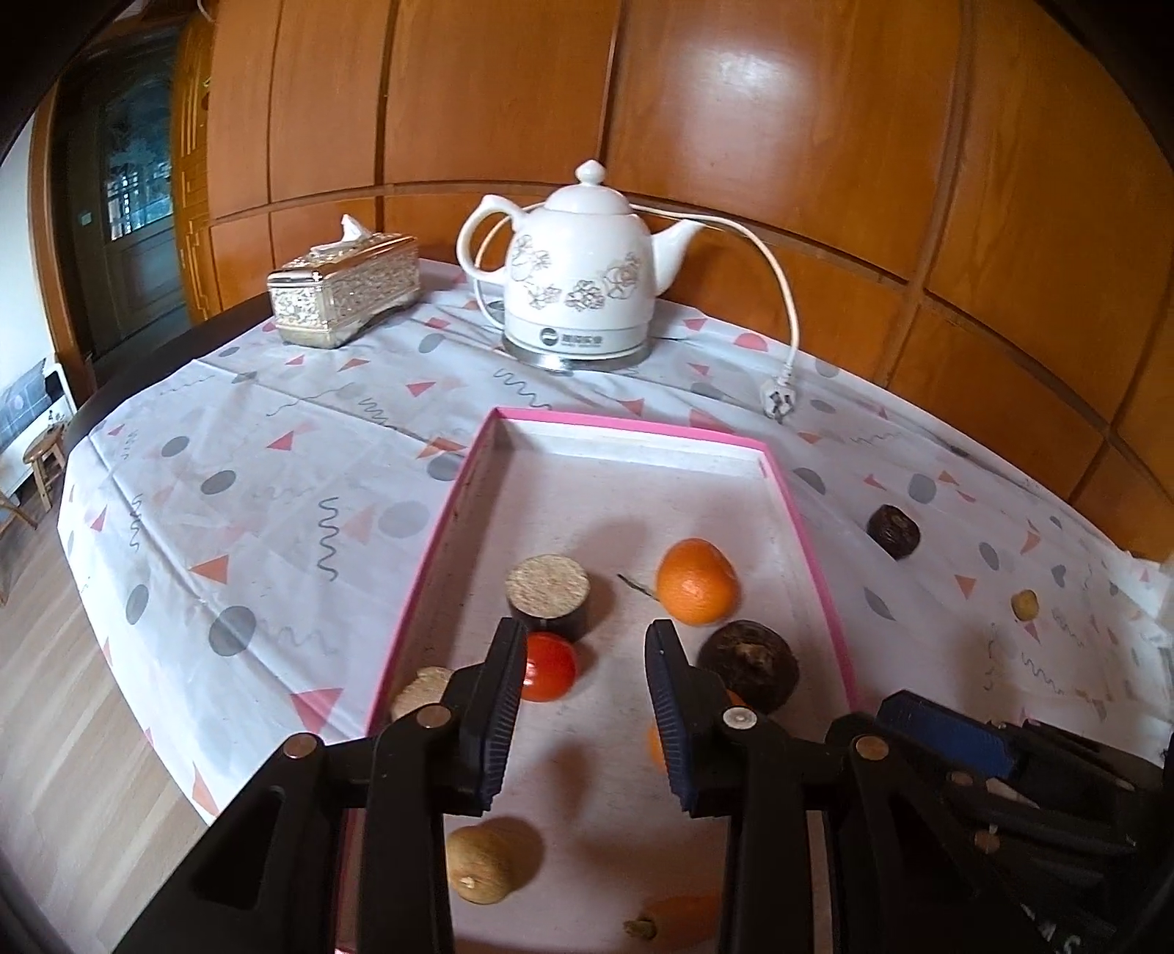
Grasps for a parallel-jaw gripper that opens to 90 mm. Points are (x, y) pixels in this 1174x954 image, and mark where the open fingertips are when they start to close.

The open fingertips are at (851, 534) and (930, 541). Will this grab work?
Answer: Yes

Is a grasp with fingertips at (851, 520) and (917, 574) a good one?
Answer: No

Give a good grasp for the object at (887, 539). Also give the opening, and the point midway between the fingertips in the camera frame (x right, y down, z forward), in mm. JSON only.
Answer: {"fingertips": [[860, 509], [924, 561]], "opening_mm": 64, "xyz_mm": [223, 17, 269]}

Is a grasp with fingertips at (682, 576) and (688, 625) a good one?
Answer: No

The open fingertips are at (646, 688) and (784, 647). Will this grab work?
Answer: No

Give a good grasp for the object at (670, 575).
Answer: [[634, 575], [745, 625]]

